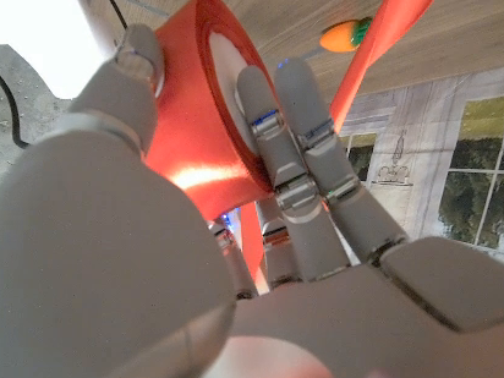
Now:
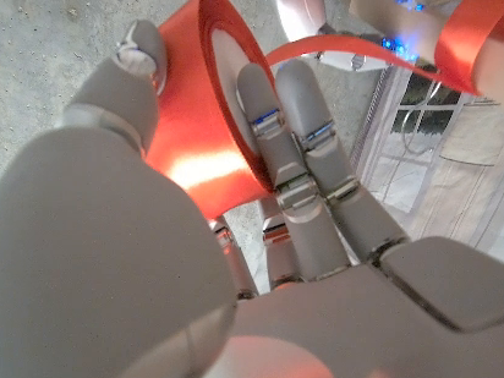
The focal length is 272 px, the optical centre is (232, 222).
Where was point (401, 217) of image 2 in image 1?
hidden
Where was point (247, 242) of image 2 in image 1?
hidden
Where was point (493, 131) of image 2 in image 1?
[396, 206]
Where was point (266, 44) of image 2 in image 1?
hidden
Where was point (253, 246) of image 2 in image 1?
hidden
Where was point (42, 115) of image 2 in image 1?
out of view
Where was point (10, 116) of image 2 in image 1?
out of view
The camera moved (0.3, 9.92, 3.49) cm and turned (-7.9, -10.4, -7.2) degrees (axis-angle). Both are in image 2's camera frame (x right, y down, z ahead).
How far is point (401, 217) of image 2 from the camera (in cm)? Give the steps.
In image 1: hidden, so can't triangulate
Depth ≈ 69.1 cm
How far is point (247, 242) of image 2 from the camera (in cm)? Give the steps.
In image 1: hidden, so can't triangulate
Depth ≈ 99.0 cm
